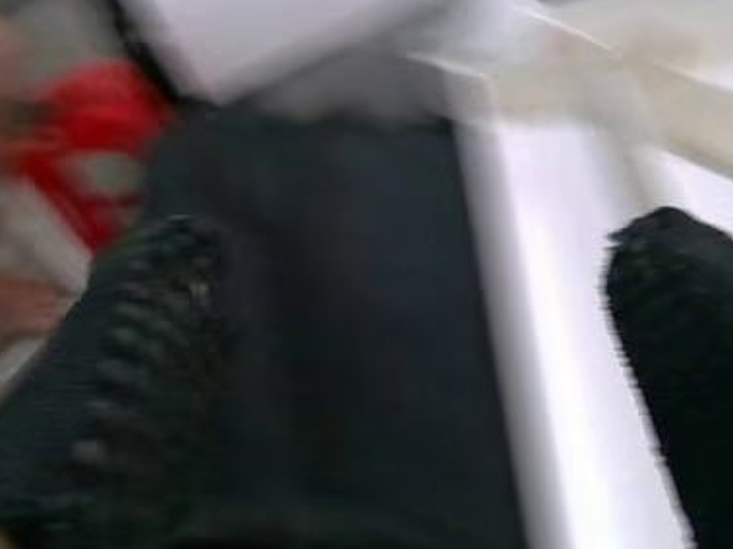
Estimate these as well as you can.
Prompt: What's the distance from my viewpoint to pixel x=701, y=493?
Response: ~7.8 centimetres.

Prompt: Tell me if pixel x=180, y=377 is beyond 20 centimetres from the camera. Return a boolean.
Response: False

Prompt: What distance separates pixel x=629, y=316 from pixel x=62, y=441?
Response: ~6.3 centimetres.

